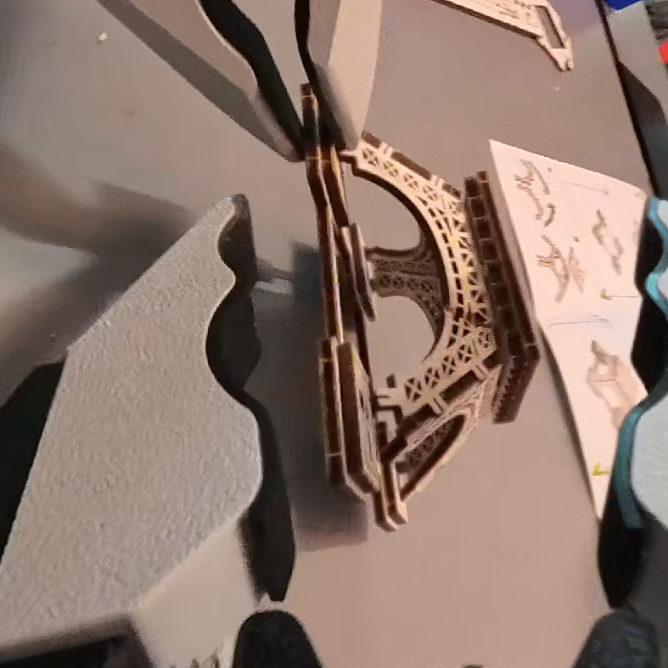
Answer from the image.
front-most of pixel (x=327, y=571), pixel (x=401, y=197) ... pixel (x=401, y=197)
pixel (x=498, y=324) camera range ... 14.0 centimeters
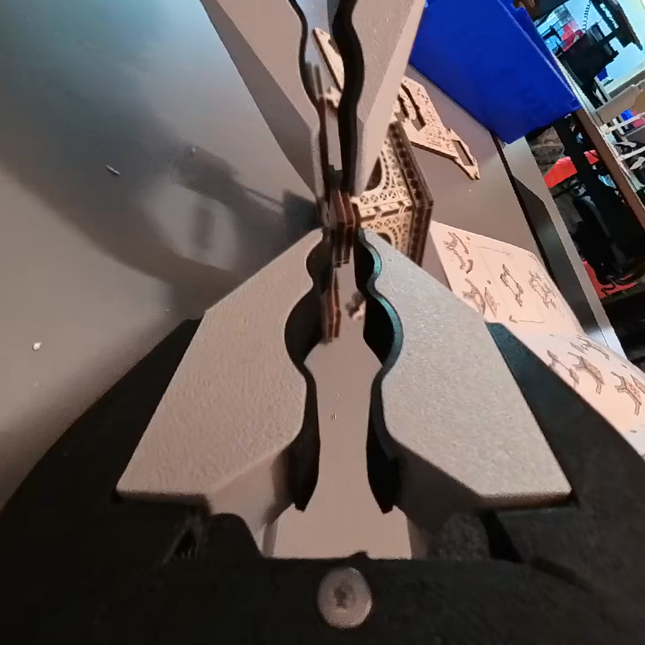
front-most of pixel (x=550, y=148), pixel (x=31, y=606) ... pixel (x=31, y=606)
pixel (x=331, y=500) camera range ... 18.1 centimeters
